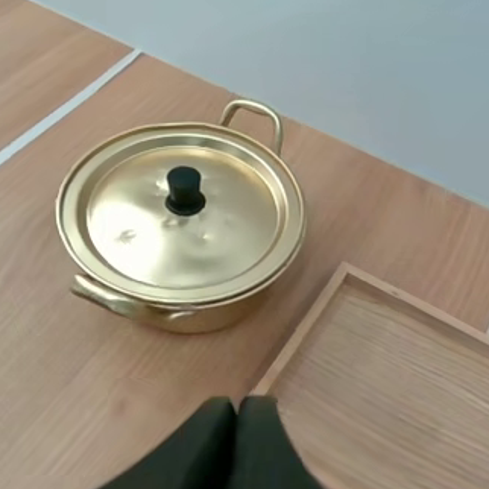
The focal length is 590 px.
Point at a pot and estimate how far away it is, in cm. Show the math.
Position in the image: (182, 219)
Opposite edges: (72, 256), (301, 194)
Size in pixels = √((301 − 72)² + (256 − 194)²) = 237 px
Physical size ≈ 16.3 cm
Distance = focal length × physical size / size in pixels = 590 × 16.3 / 237 = 40.6 cm
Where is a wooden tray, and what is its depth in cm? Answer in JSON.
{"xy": [470, 407], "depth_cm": 41.6}
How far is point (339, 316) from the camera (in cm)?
45.1
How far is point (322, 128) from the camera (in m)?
0.581
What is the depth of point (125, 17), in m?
0.613
